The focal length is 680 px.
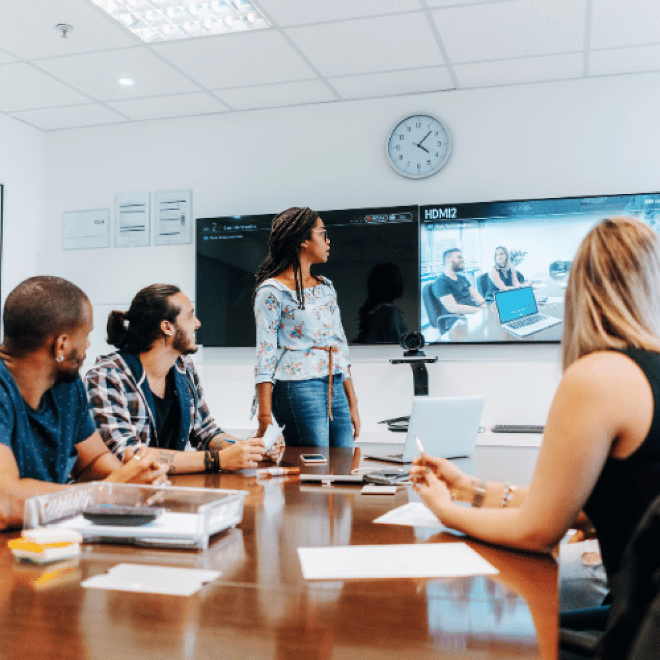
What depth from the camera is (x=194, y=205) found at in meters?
4.36

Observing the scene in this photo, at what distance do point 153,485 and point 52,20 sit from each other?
263cm

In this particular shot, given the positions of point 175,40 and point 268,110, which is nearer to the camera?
point 175,40

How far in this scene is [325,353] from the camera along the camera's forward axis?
2.61 meters

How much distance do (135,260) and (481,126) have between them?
91.7 inches

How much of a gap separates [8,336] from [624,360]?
123 centimetres

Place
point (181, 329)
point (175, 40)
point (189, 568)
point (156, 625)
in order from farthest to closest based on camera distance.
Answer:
point (175, 40), point (181, 329), point (189, 568), point (156, 625)

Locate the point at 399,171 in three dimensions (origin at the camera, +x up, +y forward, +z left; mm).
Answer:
(927, 3982, -408)

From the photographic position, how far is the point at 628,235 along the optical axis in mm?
1088

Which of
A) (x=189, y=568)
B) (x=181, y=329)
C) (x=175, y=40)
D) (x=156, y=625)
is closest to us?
(x=156, y=625)

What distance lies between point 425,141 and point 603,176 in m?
1.00

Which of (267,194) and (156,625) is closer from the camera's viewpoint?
(156,625)

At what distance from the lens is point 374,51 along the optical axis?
348 centimetres

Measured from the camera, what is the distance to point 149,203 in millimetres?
4445

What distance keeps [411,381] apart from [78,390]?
2490 mm

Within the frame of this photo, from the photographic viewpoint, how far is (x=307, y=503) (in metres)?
1.44

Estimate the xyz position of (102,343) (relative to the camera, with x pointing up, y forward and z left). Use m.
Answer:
(-0.09, 4.52, 1.50)

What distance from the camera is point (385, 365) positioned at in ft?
13.0

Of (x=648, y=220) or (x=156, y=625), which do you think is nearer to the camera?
(x=156, y=625)

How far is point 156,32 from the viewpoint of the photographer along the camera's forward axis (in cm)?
334

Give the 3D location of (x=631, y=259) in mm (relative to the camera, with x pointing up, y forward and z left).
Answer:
(111, 1070, -473)

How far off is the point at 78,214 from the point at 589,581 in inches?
160

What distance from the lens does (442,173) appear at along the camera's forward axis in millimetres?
3953
